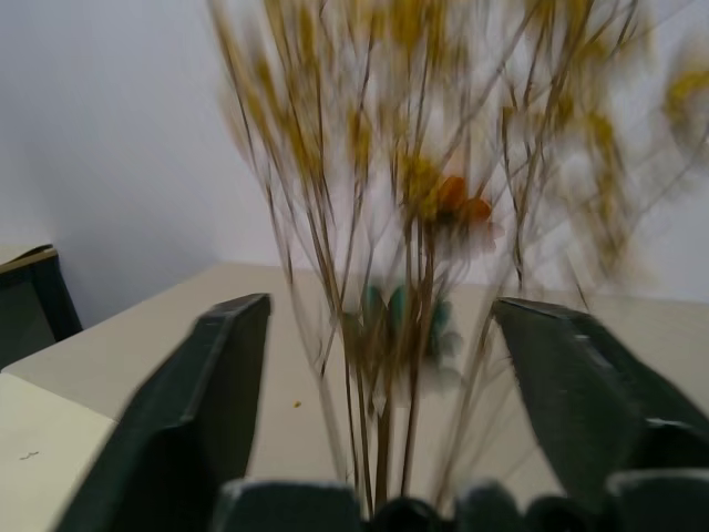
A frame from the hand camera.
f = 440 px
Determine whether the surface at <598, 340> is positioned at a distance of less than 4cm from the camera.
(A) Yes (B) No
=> B
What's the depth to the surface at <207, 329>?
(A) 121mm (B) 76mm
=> B
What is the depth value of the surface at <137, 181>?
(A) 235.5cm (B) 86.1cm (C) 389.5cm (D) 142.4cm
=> B
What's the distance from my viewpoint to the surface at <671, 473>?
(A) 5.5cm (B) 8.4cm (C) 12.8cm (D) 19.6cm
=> A
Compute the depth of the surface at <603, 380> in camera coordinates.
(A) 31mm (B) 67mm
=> B
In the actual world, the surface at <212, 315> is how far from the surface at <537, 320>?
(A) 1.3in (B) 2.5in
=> B
